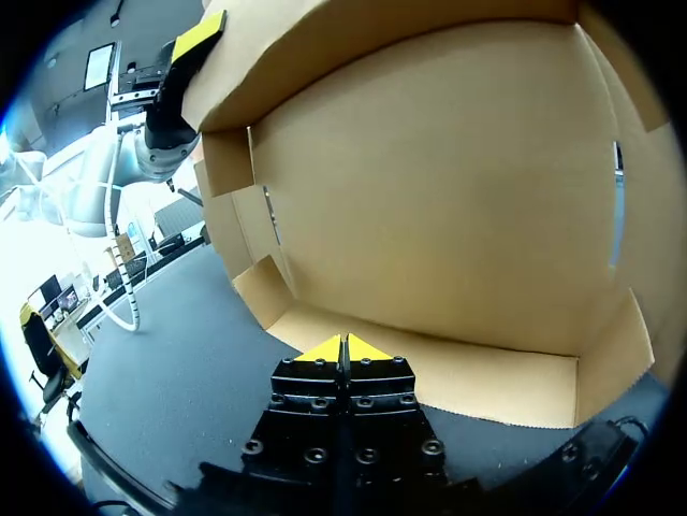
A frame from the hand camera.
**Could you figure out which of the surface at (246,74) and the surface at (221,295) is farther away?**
The surface at (221,295)

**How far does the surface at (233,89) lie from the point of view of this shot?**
81 mm

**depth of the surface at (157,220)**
2058 mm

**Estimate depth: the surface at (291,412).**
61 mm

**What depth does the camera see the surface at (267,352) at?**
128 mm

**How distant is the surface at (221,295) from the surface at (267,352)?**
132 mm

